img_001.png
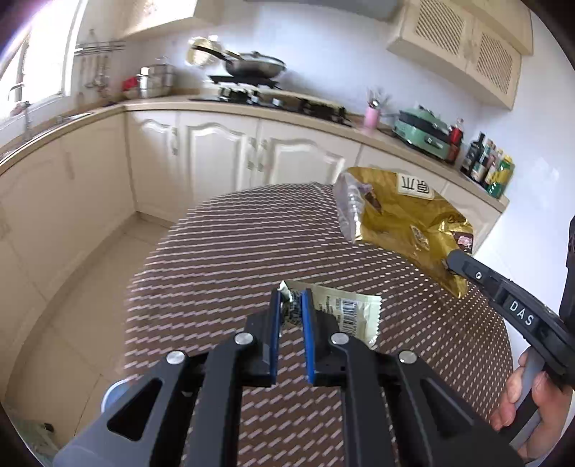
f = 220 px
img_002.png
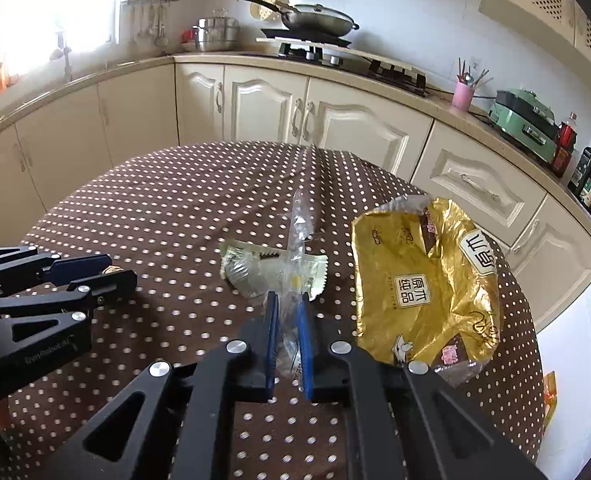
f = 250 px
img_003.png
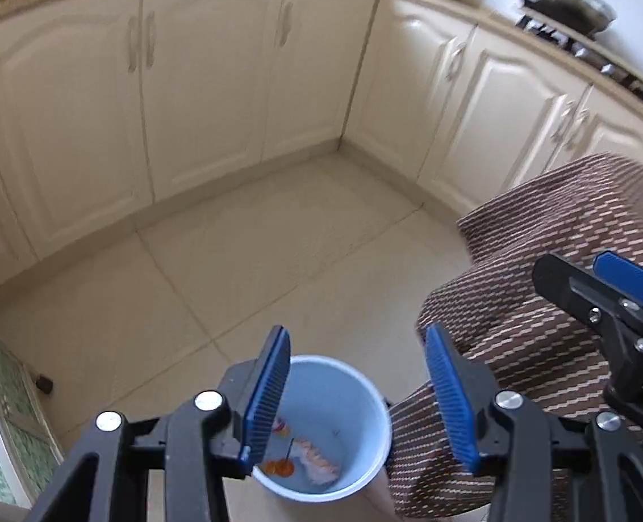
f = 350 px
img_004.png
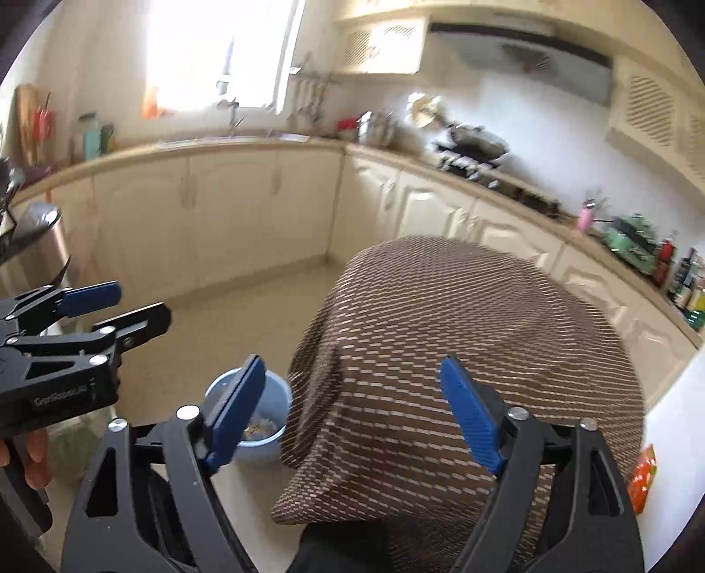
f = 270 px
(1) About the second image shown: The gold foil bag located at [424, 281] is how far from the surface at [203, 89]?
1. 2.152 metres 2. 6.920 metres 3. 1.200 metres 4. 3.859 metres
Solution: 3
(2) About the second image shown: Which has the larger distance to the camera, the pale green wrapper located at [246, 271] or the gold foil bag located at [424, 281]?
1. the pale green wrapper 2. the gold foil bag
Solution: 1
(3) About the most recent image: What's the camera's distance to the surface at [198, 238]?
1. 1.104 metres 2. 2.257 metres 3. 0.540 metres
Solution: 1
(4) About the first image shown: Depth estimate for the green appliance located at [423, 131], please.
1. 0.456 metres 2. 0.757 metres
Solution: 2
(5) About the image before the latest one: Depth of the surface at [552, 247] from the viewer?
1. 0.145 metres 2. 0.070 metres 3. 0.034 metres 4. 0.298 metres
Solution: 4
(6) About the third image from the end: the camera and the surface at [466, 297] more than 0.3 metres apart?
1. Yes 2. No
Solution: 2
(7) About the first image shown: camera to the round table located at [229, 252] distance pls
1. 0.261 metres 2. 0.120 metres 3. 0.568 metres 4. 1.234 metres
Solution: 1
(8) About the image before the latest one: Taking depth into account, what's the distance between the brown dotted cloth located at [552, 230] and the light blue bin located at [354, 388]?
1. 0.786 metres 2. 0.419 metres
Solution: 2
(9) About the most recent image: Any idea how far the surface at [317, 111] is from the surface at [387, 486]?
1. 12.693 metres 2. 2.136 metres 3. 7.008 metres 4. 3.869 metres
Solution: 2
